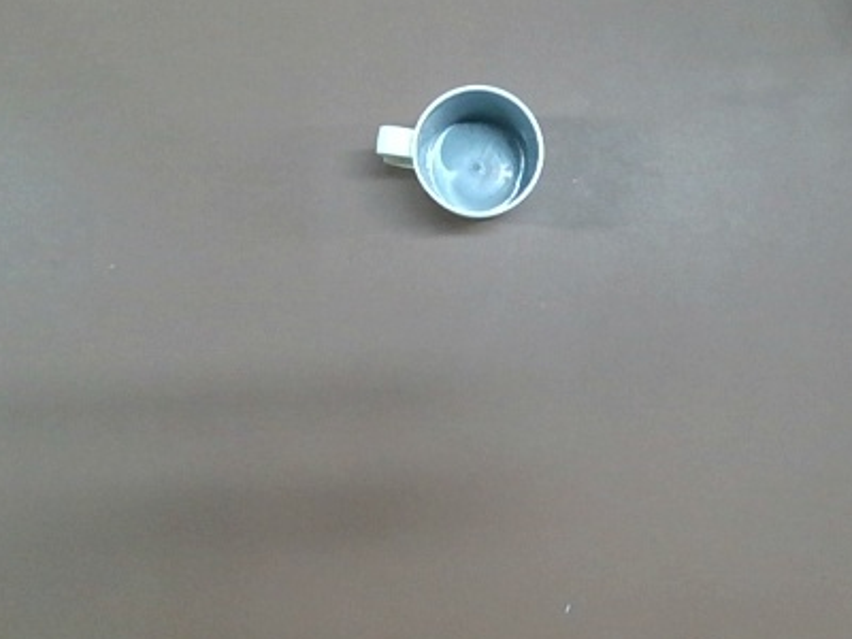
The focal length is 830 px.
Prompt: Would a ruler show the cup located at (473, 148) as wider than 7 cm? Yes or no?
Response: yes

